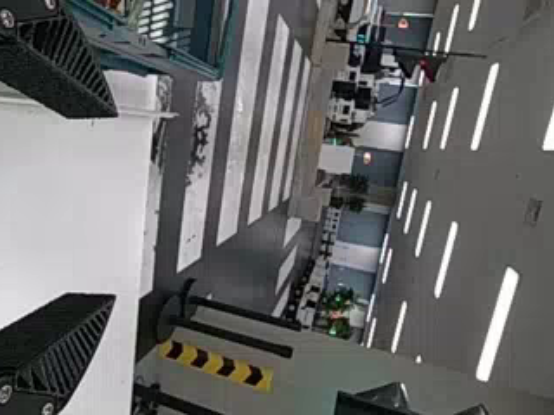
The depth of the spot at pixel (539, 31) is 173.8in.
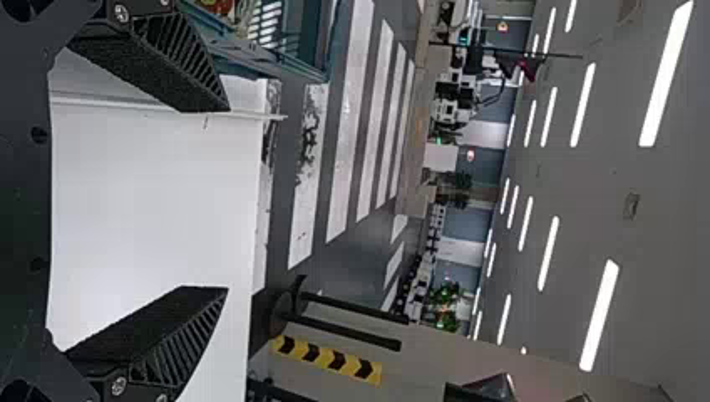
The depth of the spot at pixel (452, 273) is 527.1in.
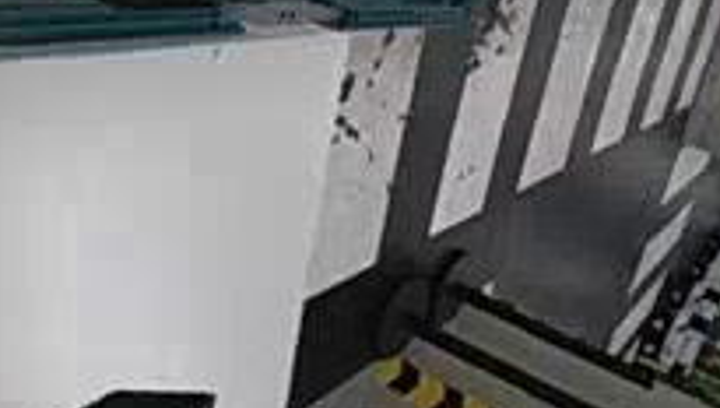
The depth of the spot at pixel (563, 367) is 117.9in.
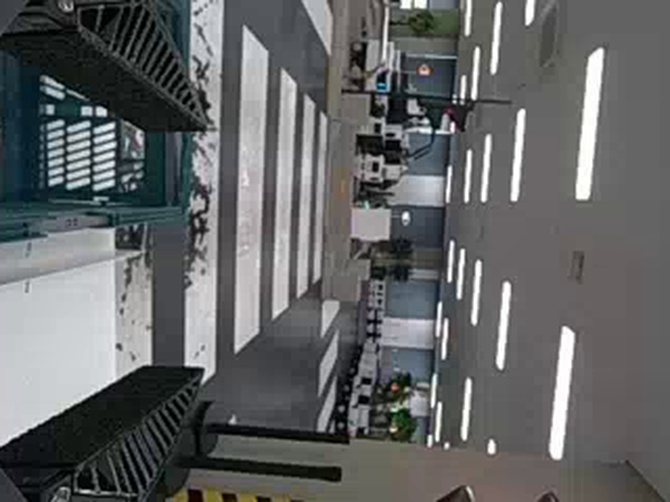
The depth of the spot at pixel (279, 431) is 108.3in.
